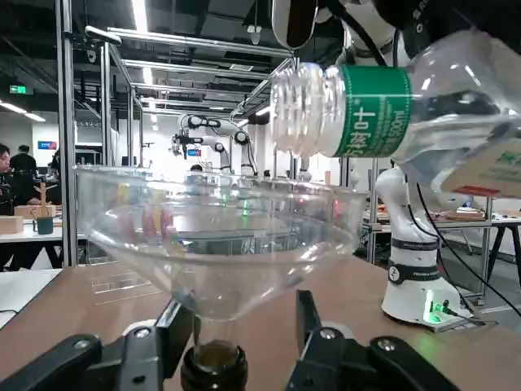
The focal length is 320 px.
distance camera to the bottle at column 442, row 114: 155mm
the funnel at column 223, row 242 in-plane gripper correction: left: 3mm / up: 43mm
